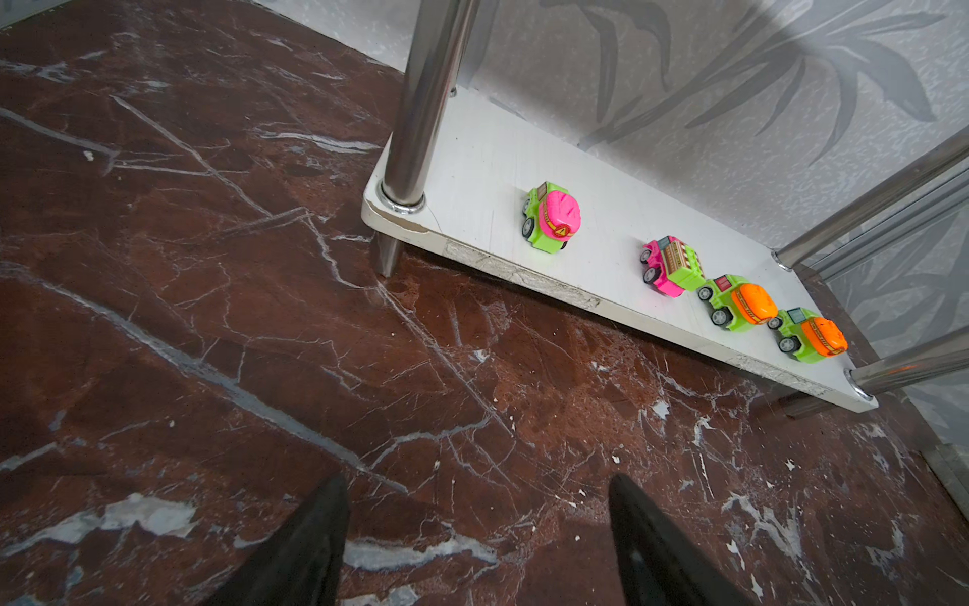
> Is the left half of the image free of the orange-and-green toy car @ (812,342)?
Yes.
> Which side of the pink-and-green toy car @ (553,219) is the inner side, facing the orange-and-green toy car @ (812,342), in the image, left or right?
Right.
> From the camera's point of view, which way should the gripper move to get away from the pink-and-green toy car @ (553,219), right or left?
Left.
